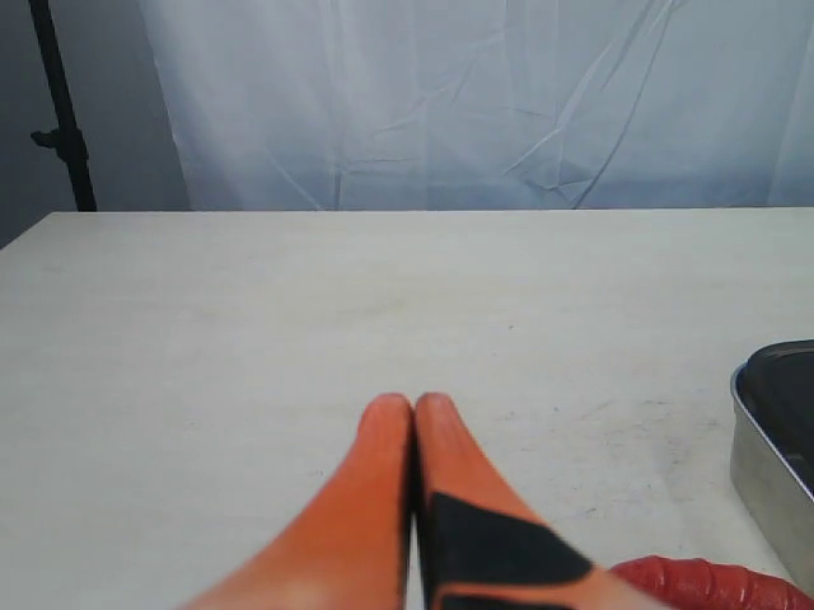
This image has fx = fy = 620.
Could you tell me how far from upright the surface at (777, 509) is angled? 11 degrees
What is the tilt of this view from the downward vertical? 58 degrees
